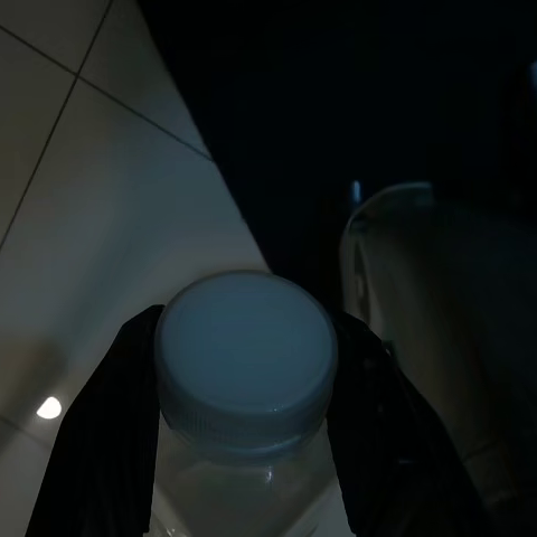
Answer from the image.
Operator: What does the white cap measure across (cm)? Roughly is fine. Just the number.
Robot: 3
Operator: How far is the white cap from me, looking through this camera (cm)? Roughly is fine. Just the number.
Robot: 8
